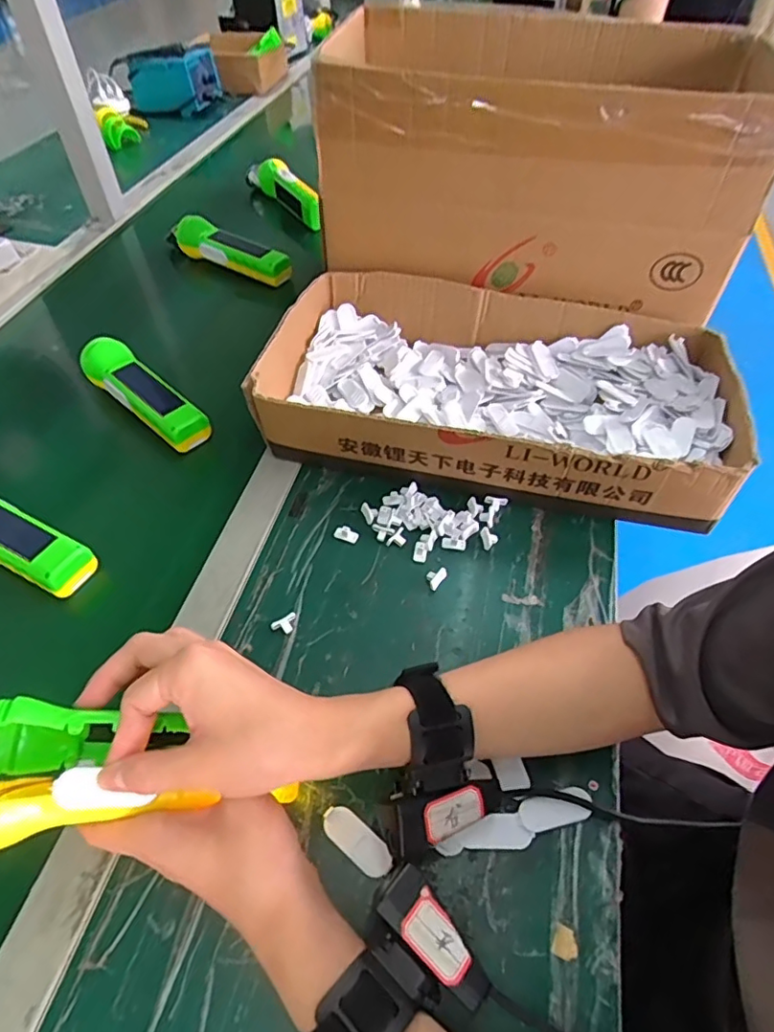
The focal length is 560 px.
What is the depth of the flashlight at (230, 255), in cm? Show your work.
Edge pixels: (172, 227), (290, 279)
True span ≈ 17.6 cm
Apparent span = sqrt((290 - 172)^2 + (279 - 227)^2) = 129 px
Distance from the camera = focal length * true span / apparent span = 560 * 17.6 / 129 = 76.4 cm
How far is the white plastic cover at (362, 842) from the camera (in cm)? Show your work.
Edge pixels: (326, 810), (389, 872)
True span ≈ 5.5 cm
Apparent span = sqrt((389 - 326)^2 + (872 - 810)^2) = 88 px
Distance from the camera = focal length * true span / apparent span = 560 * 5.5 / 88 = 35.0 cm
